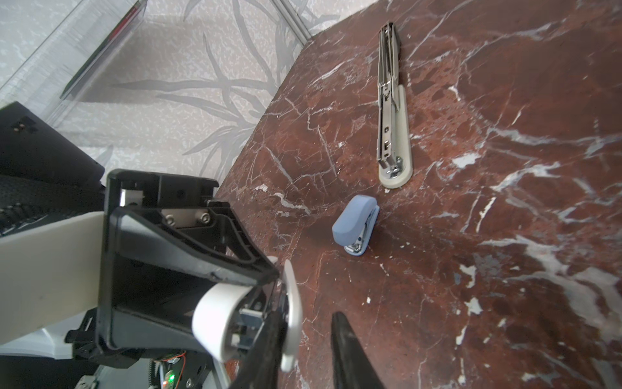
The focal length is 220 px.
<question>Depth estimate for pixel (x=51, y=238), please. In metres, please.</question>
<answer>0.102 meters</answer>
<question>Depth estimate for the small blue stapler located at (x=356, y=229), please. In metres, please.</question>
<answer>0.224 meters</answer>
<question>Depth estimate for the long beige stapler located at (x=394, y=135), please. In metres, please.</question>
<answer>0.253 meters</answer>
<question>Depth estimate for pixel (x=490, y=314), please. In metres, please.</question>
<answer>0.154 meters</answer>
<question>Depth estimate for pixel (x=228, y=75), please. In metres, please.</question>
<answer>0.636 meters</answer>
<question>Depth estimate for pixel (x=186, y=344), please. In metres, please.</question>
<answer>0.100 meters</answer>
